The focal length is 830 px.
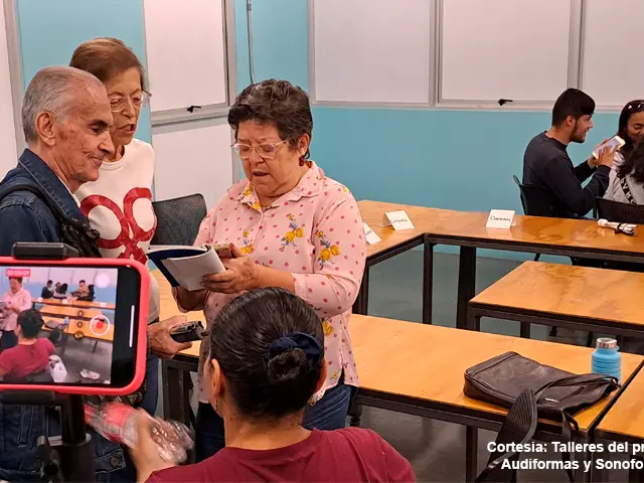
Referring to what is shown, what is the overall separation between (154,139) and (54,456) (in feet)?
15.9

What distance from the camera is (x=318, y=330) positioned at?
1.46m

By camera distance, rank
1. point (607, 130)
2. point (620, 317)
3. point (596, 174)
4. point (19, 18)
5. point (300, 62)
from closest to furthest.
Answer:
point (620, 317) < point (19, 18) < point (596, 174) < point (607, 130) < point (300, 62)

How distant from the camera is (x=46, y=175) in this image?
1.63m

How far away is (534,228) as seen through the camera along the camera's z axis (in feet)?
14.6

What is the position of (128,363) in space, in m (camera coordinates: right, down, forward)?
(-0.22, 0.14, 0.94)

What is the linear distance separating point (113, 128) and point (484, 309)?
5.31ft

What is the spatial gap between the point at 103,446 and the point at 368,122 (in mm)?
5854

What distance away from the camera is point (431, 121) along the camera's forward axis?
22.7 feet

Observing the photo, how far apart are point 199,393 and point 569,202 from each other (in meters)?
3.42

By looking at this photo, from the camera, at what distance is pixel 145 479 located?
135 cm

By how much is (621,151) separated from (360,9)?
115 inches

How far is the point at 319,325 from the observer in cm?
147

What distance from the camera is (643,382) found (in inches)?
92.2

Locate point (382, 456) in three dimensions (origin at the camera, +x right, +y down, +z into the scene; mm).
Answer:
(104, 368, 1438)

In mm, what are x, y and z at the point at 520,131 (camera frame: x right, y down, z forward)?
(1529, -849, 6524)

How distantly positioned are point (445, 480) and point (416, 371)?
976 millimetres

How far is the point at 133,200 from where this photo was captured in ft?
6.97

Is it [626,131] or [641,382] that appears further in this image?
[626,131]

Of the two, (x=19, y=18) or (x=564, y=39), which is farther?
(x=564, y=39)

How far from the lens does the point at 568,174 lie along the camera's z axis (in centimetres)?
493

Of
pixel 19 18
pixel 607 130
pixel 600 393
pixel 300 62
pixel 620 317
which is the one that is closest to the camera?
pixel 600 393

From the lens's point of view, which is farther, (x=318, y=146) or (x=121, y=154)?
(x=318, y=146)
